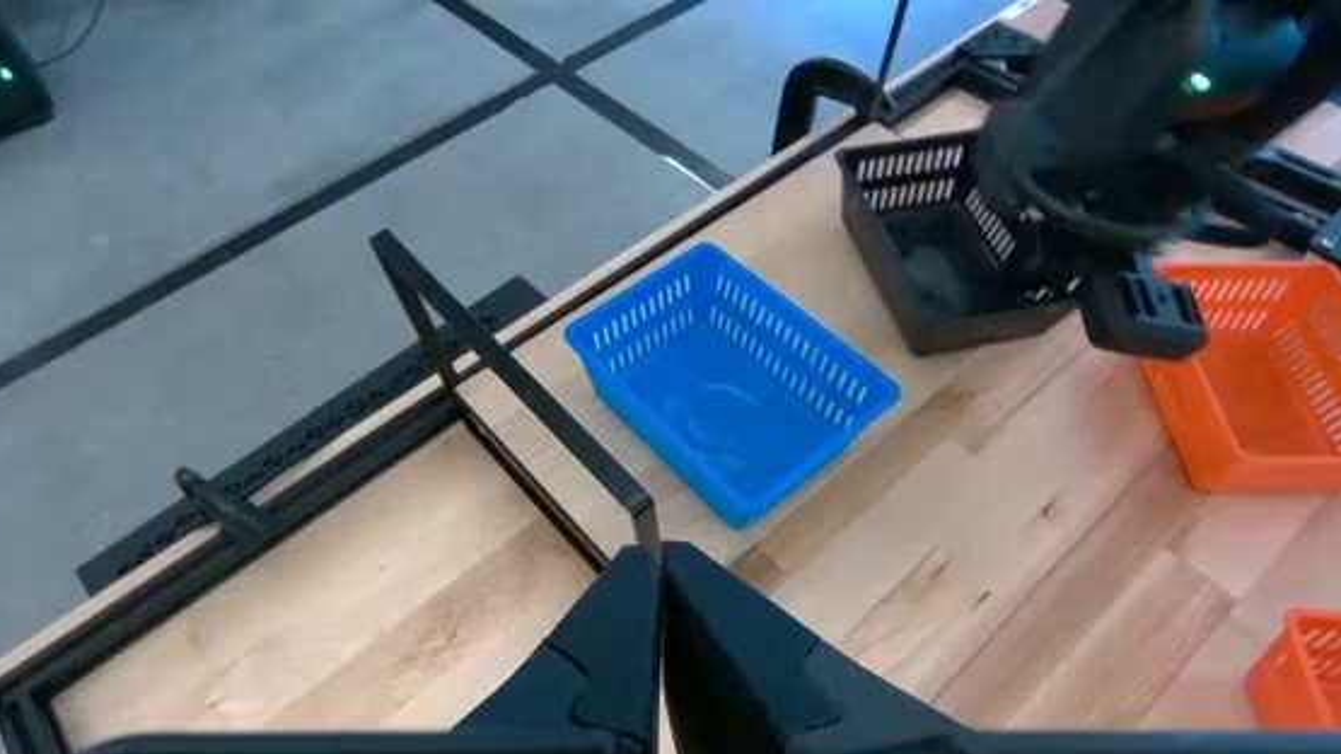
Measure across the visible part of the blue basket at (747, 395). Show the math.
True span ≈ 11.7 cm
Opposite edges: (652, 446), (791, 304)
Apparent span = sqrt((791 - 652)^2 + (446 - 304)^2) = 199 px
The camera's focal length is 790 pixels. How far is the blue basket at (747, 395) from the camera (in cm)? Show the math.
Depth = focal length * true span / apparent span = 790 * 11.7 / 199 = 46.4 cm
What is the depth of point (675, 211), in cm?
190.5
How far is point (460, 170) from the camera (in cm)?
205.9
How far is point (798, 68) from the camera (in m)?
0.686
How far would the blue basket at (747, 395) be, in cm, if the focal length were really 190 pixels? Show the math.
Depth = focal length * true span / apparent span = 190 * 11.7 / 199 = 11.2 cm
